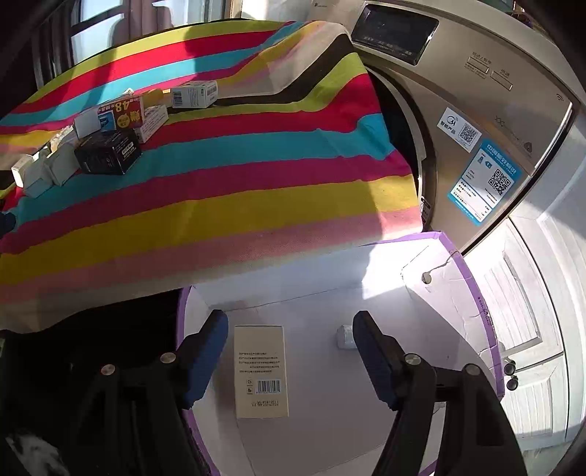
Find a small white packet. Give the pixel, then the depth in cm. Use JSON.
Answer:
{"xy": [344, 337], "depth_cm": 24.7}

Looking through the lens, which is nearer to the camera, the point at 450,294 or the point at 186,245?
the point at 186,245

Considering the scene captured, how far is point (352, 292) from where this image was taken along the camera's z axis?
0.30 m

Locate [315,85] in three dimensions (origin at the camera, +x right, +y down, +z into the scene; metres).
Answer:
(0.041, -0.266, 0.286)

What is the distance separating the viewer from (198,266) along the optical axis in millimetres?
146

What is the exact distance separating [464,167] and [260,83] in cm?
37.1

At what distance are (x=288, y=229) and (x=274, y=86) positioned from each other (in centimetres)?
32.6

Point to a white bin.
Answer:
(489, 329)

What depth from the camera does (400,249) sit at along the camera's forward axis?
25.0 centimetres

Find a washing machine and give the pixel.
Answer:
(476, 91)

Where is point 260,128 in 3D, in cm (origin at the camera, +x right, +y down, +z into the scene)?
(-3.5, -15.6, 25.2)

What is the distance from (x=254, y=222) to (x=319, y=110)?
0.813ft

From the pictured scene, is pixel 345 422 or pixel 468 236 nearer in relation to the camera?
pixel 345 422

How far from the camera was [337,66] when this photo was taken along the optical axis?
0.24 meters

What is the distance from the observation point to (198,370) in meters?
0.07

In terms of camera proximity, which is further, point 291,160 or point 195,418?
point 291,160

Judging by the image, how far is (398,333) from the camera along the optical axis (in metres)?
0.28

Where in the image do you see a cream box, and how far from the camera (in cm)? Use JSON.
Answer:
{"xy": [261, 369], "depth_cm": 19.3}

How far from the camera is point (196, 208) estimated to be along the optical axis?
6.73 inches

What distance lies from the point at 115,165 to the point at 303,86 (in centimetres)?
30.6

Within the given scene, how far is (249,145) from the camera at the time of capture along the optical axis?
0.23m
